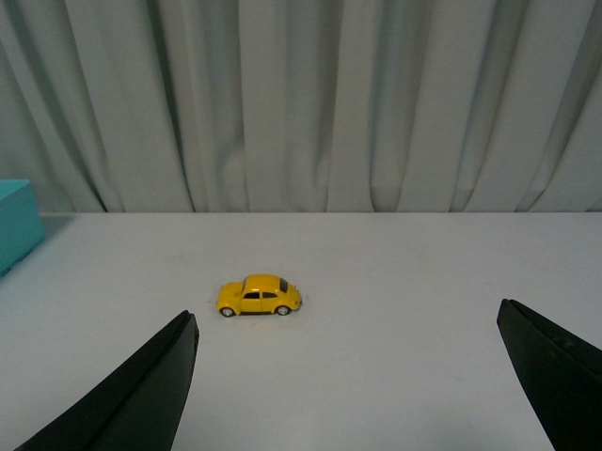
Operator: How long is a straight line from the fingertips to the yellow beetle toy located at 260,296? Round it.
Robot: approx. 34 cm
